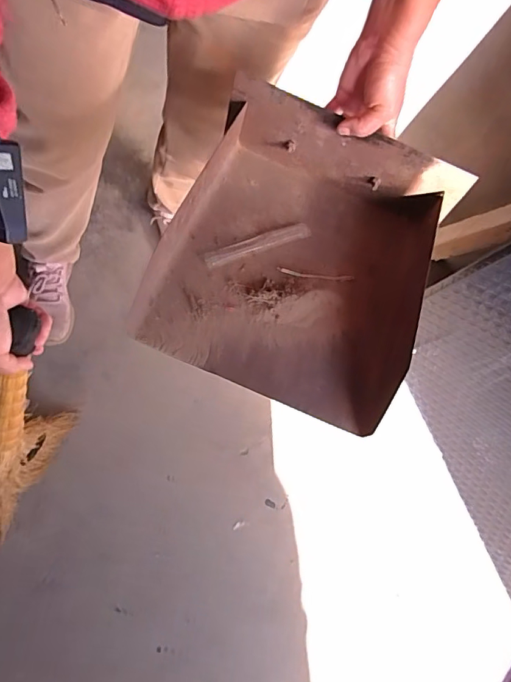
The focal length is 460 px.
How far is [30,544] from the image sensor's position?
3.026 ft

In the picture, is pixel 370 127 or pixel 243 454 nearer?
pixel 370 127

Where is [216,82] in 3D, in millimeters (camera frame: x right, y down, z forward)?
(-50, -332, 601)

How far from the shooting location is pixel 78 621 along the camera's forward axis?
0.94 metres

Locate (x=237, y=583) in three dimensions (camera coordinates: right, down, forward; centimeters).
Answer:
(-4.0, 53.3, 101.6)

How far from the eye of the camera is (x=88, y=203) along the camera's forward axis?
2.683 feet

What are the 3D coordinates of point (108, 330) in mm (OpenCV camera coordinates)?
(-351, -25, 1108)

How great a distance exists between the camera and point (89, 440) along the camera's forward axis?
1.02 meters

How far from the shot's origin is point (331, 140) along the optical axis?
543 millimetres

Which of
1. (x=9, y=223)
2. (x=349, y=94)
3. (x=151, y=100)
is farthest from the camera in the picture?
(x=151, y=100)

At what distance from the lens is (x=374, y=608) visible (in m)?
1.30

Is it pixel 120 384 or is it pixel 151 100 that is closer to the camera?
pixel 120 384

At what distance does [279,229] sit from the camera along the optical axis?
54.9 cm

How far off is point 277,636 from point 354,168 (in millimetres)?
969

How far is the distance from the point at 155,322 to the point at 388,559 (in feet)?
3.95

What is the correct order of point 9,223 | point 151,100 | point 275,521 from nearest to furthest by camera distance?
point 9,223 → point 275,521 → point 151,100

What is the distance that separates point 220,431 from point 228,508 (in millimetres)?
174

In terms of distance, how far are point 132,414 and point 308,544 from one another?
0.72 metres

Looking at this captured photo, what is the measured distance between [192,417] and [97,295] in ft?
1.22

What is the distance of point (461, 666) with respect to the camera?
1164 millimetres

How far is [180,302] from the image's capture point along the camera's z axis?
1.561 ft

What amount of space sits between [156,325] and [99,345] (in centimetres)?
68.4

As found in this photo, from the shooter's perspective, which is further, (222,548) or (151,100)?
(151,100)
